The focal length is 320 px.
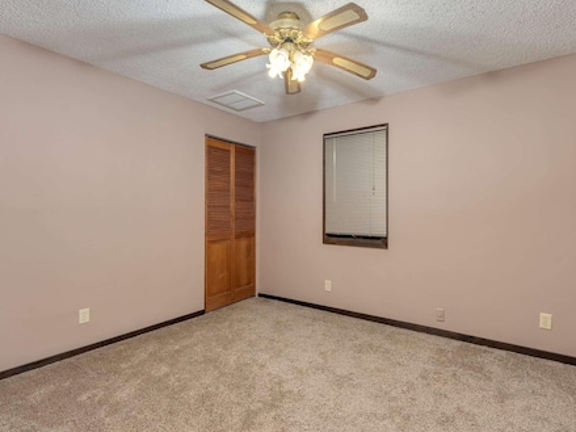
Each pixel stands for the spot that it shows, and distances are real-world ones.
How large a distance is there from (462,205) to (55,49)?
12.3 ft

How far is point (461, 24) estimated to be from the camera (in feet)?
6.44

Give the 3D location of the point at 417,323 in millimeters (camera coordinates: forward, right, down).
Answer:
(3236, 1375, 1109)

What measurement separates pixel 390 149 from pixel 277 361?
2360mm

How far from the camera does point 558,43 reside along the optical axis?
210cm

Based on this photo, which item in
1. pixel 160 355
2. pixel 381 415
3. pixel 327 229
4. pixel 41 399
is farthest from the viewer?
pixel 327 229

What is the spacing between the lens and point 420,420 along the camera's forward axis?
188 cm

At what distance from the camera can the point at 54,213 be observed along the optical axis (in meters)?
2.87

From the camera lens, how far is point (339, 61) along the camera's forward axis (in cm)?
202

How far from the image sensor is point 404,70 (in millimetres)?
2733

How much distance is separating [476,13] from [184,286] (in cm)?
374

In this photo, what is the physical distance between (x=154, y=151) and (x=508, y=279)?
3680 millimetres

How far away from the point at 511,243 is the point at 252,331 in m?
2.62

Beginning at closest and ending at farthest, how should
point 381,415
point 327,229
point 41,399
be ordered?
point 381,415 < point 41,399 < point 327,229

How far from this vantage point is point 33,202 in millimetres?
2756

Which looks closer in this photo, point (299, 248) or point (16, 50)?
point (16, 50)

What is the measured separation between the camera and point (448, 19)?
1.92 m

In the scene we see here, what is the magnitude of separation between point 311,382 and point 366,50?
2.57 m

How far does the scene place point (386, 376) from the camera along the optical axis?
2400 mm

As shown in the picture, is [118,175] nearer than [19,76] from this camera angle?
No

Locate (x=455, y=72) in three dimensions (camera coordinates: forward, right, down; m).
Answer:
(2.72, 1.58, -1.34)

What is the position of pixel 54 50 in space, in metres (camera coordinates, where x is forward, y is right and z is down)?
(2.77, -1.87, -1.36)
